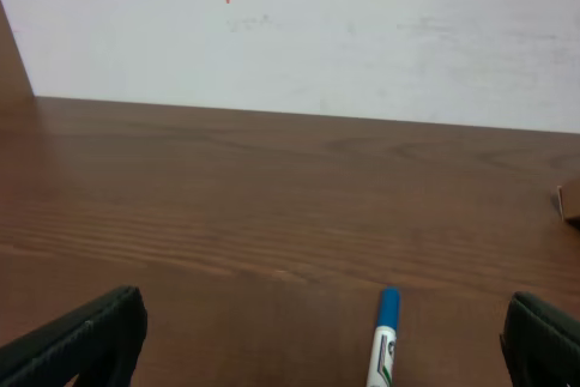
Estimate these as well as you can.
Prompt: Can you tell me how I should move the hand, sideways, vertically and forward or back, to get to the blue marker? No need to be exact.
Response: 0.04 metres right / 0.15 metres down / 0.12 metres forward

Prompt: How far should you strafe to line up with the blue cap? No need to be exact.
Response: 0.05 metres right

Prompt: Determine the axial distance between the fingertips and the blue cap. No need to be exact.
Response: 0.16 metres

